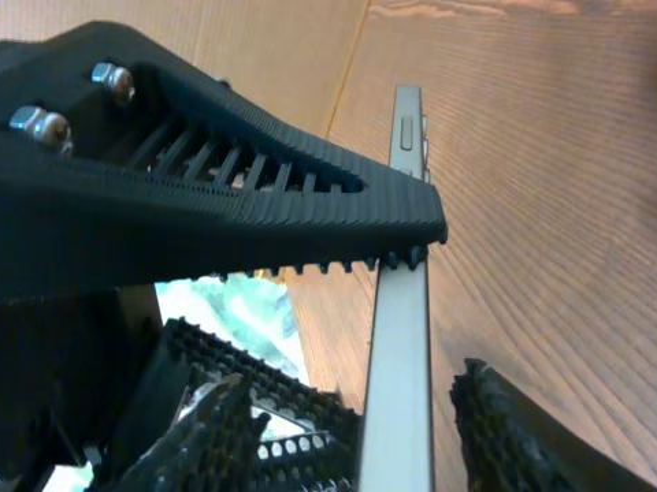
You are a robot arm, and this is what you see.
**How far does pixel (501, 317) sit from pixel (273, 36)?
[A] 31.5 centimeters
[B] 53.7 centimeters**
B

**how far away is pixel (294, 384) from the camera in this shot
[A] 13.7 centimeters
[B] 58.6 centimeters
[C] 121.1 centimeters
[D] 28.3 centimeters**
A

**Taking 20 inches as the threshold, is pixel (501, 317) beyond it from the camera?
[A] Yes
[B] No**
B

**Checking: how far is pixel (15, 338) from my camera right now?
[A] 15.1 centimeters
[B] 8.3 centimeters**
B

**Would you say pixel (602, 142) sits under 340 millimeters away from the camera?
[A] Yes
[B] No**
A

